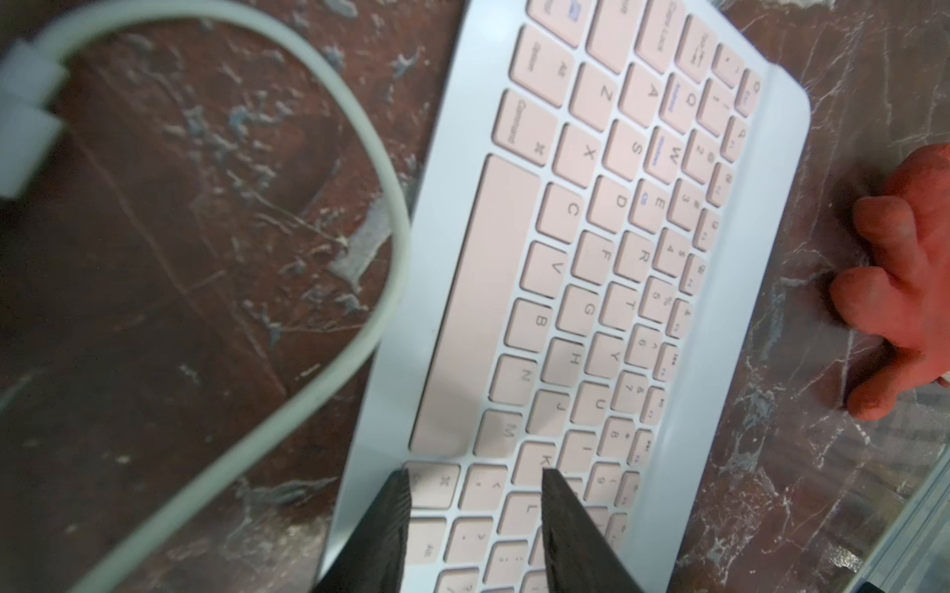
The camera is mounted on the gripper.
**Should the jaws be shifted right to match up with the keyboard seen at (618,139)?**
Yes

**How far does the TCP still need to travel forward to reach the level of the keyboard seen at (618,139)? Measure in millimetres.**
About 55 mm, forward only.

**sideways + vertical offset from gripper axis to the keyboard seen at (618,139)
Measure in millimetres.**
It's 47 mm to the right and 82 mm up in the gripper's frame.

